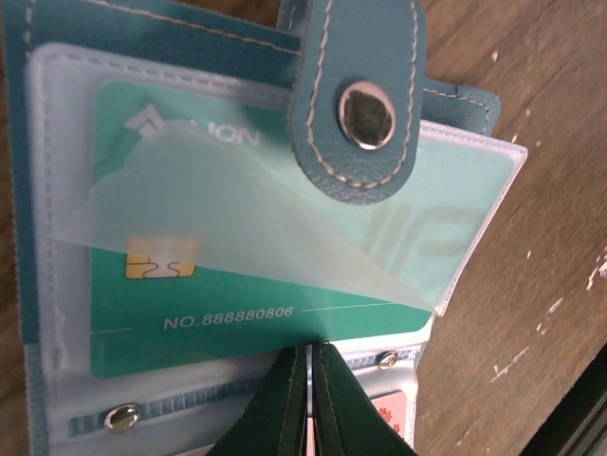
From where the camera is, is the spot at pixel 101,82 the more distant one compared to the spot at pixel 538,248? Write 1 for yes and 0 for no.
0
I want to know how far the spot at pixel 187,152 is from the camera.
about 0.053m
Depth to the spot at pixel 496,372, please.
about 0.159m
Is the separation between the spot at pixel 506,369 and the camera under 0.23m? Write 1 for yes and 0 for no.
1
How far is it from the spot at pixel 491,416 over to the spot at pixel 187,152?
about 0.183m
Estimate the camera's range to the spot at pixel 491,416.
about 0.169m
